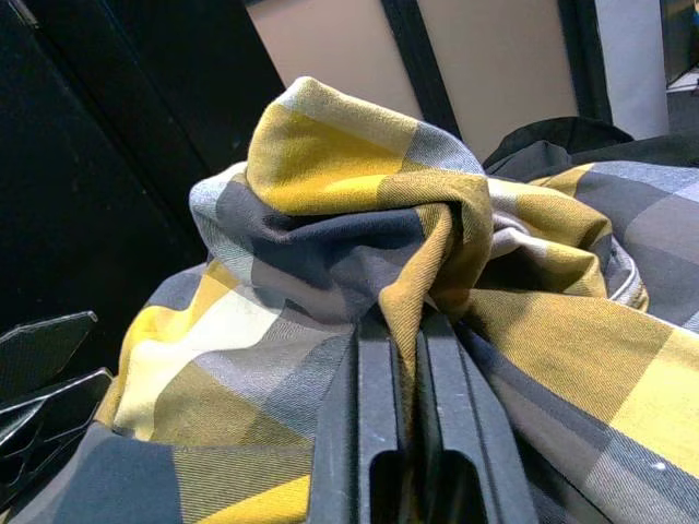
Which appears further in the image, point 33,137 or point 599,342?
point 33,137

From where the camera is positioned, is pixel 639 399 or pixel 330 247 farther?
pixel 330 247

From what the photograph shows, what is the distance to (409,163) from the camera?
0.110 m

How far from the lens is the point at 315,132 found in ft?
0.358

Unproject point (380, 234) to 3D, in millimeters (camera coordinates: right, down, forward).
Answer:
(7, -5, 104)

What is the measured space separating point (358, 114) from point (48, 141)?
29.5 cm

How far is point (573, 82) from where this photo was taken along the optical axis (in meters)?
0.904

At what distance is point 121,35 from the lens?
0.320 metres

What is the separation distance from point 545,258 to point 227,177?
3.58 inches

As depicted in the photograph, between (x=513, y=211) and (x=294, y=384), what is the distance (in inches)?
3.01

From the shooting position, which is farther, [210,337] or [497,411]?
[210,337]

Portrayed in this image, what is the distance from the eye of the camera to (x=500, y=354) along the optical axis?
9.8cm

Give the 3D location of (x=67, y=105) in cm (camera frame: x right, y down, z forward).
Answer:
(-20.0, -10.7, 31.0)

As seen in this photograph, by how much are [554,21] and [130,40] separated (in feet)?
2.714

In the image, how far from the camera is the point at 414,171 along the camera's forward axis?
0.107 m

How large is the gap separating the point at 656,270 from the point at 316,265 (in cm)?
9.5

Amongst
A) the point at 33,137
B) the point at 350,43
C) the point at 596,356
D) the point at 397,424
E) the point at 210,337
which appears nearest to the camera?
the point at 397,424

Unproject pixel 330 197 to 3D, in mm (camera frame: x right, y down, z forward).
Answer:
(-5, -14, 108)

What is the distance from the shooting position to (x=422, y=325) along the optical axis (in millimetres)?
88

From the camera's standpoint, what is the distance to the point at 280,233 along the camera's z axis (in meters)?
0.114

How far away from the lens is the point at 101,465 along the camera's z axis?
0.115 m

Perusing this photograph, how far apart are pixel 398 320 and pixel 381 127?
0.050m

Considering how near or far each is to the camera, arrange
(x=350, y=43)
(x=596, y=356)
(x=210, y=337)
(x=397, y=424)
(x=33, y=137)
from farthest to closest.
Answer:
(x=350, y=43), (x=33, y=137), (x=210, y=337), (x=596, y=356), (x=397, y=424)
